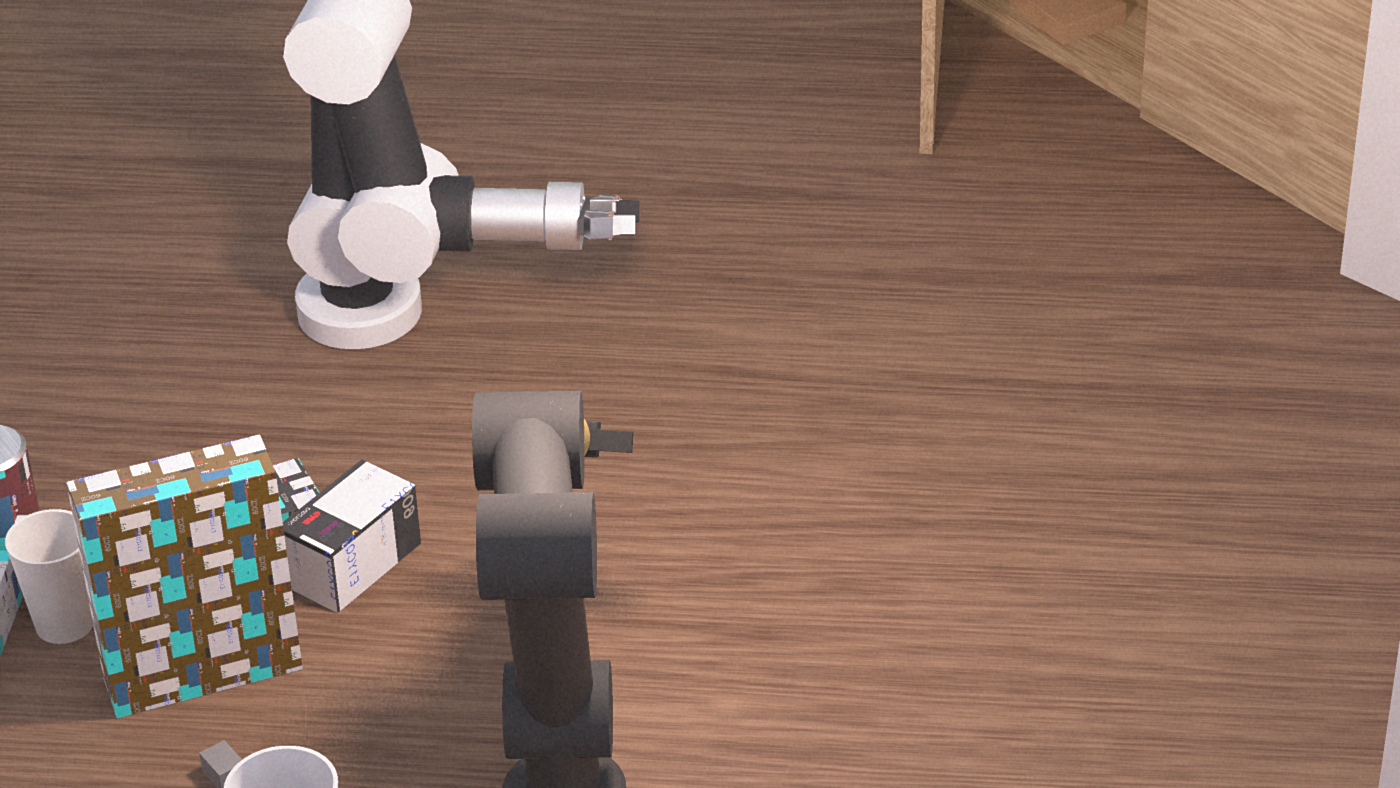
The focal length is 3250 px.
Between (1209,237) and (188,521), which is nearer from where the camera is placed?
(188,521)

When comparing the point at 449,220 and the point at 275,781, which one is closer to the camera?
the point at 275,781

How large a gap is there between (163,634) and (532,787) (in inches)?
14.55

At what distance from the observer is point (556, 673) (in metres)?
2.60

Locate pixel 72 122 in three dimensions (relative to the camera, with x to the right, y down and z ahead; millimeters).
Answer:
(-706, -306, 3659)

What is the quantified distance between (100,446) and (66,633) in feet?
0.94

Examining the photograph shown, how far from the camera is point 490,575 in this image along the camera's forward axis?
246.1cm

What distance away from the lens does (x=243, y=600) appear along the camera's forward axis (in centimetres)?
286.7

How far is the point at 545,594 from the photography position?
2.48m

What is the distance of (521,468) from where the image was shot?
2.56 metres

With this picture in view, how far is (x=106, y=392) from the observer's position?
128.67 inches

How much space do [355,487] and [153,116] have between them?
810 millimetres

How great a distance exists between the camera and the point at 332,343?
330.8 centimetres

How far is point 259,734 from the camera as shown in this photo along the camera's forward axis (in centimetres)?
287.5

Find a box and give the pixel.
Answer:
(186, 574)

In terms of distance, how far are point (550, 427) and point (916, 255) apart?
86.3cm

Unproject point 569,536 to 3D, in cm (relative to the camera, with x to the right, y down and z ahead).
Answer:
(-9.8, 10.8, 245.4)

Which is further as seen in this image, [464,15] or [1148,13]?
[464,15]
